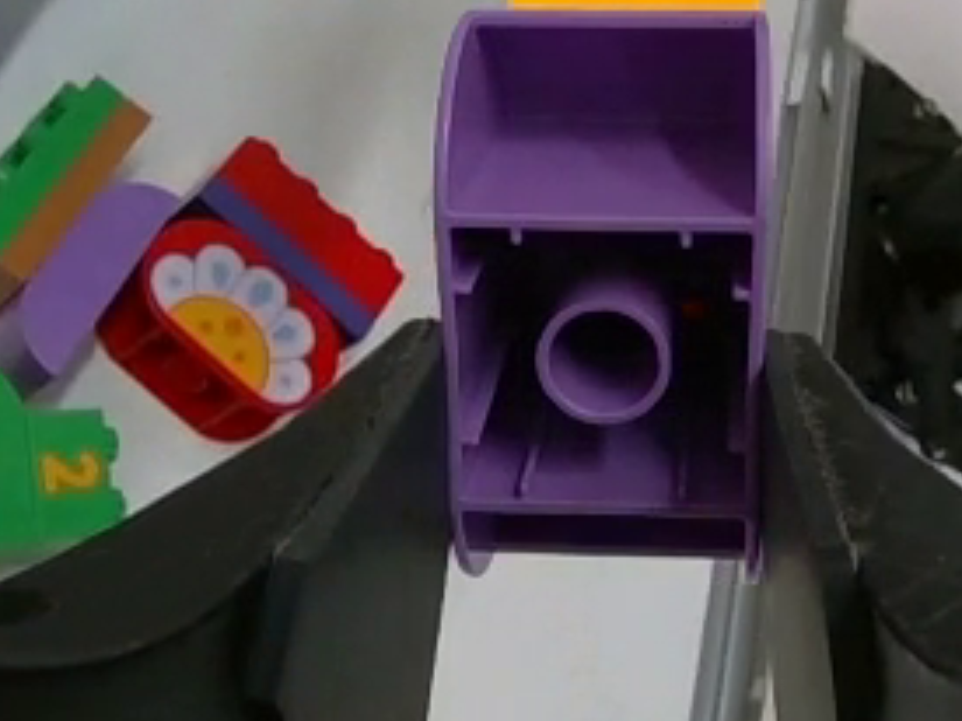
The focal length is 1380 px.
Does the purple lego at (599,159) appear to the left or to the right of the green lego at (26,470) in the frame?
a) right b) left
a

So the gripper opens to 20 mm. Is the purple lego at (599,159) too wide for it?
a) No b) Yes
b

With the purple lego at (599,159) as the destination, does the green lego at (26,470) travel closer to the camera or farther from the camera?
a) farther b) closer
b

